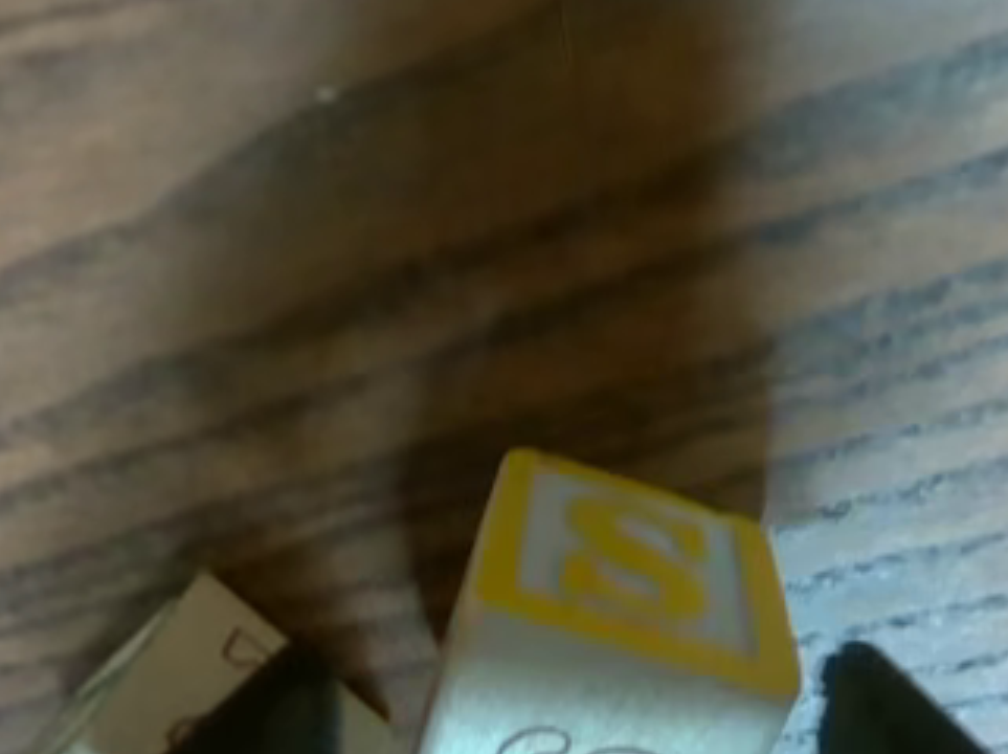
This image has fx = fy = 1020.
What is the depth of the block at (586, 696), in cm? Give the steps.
Physical size ≈ 2.8 cm
Edge pixels: (448, 653), (768, 753)
Size in the image = √((768 − 448)² + (753 − 653)²) = 335 px
Distance from the camera = focal length × physical size ÷ size in the image = 1020 × 2.8 ÷ 335 = 8.5 cm
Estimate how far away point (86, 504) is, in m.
0.119
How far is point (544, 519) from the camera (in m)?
0.098
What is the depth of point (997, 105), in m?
0.095
